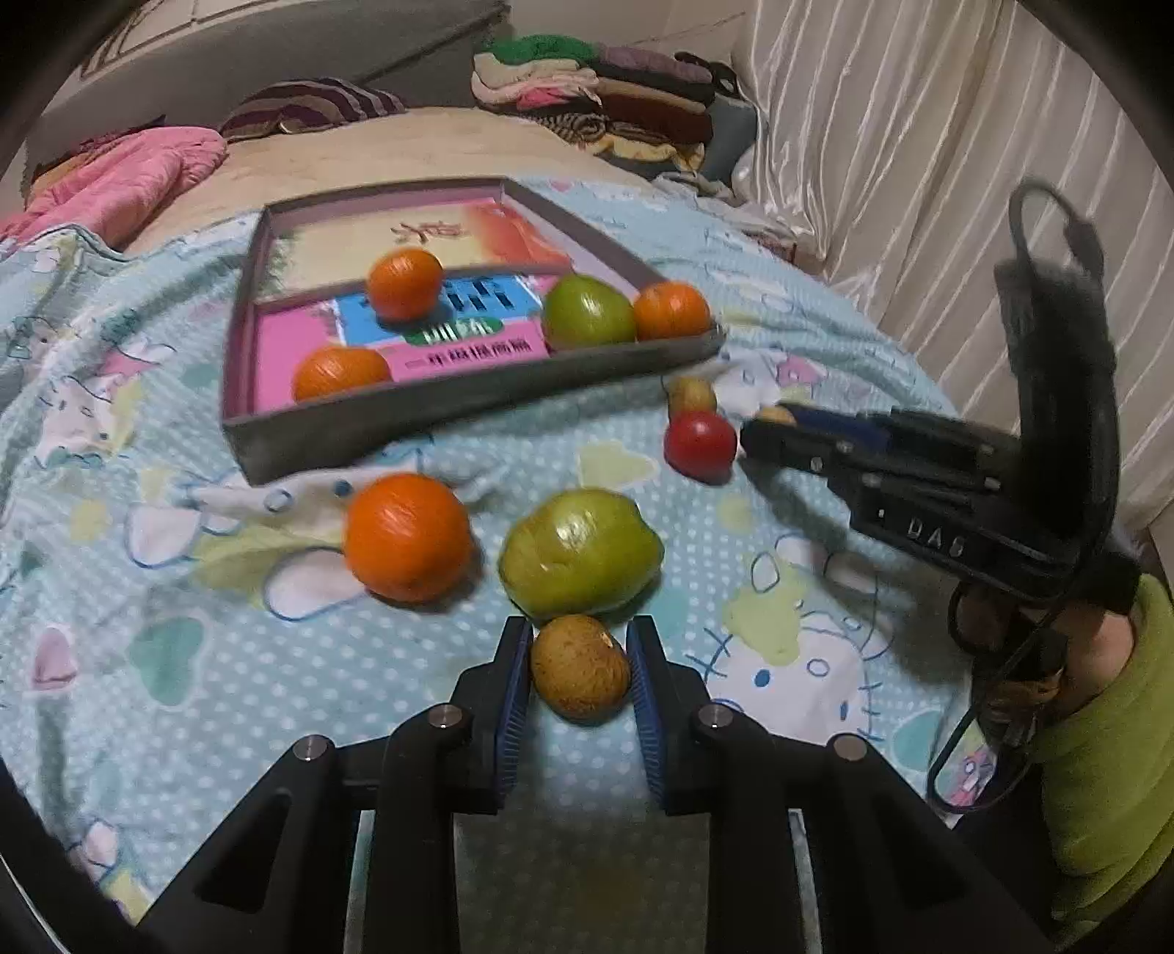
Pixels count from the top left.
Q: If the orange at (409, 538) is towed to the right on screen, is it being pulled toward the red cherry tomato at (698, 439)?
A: Yes
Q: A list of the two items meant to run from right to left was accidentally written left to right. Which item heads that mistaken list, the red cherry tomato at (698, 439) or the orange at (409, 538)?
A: The orange
